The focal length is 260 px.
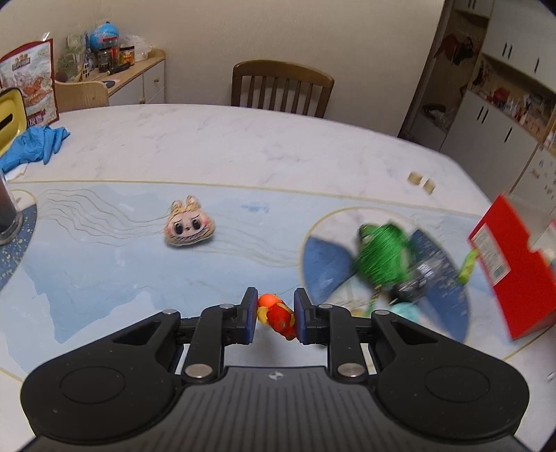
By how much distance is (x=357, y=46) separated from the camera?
964 mm

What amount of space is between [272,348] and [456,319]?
234mm

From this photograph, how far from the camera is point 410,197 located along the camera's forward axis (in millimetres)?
421

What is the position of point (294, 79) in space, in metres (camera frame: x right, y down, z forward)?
(0.083, -0.674, 1.013)

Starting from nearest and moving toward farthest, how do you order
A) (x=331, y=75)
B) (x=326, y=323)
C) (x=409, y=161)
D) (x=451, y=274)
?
(x=326, y=323)
(x=451, y=274)
(x=409, y=161)
(x=331, y=75)

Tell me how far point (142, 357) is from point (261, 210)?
10.85 inches

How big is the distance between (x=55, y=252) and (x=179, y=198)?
0.179m

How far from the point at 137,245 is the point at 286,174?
23.9 cm

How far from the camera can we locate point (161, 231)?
0.909ft

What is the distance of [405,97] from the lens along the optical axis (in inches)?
45.86

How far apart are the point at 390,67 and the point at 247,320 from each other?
4.628 feet

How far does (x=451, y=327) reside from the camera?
24.6 centimetres

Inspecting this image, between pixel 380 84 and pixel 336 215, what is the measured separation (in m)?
1.154

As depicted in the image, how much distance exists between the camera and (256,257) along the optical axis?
276 mm

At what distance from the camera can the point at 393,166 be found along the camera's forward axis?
495mm

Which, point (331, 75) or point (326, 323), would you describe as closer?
point (326, 323)

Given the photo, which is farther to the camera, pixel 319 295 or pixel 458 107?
pixel 458 107

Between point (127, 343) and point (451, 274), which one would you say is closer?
point (127, 343)

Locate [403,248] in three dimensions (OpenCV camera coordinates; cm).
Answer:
(13.8, 1.8, 25.8)

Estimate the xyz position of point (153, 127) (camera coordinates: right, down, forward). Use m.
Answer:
(-0.240, -0.206, 0.444)

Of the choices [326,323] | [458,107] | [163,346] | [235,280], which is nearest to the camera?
[163,346]

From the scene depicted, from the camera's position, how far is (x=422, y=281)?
0.774 feet

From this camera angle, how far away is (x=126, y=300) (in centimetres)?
21.1
